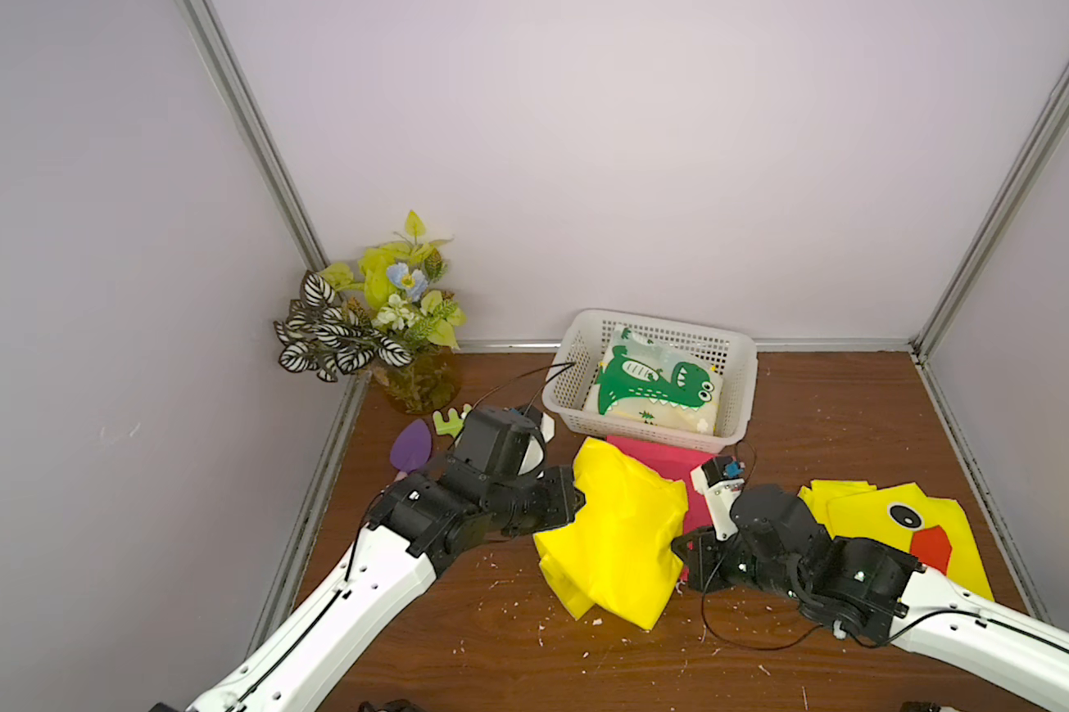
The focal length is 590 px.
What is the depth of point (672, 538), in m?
0.739
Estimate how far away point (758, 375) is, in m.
1.047
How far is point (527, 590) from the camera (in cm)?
90.3
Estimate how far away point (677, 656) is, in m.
0.845
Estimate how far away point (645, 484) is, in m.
0.774
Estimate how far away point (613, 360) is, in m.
1.094
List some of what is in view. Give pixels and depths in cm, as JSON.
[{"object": "dinosaur print folded raincoat", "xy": [648, 378], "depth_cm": 108.4}, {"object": "artificial plant in vase", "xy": [394, 315], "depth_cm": 96.2}]
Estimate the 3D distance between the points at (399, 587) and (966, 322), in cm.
114.6
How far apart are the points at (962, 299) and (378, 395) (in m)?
1.128
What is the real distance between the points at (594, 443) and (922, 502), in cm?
58.6
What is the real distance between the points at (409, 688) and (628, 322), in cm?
71.4
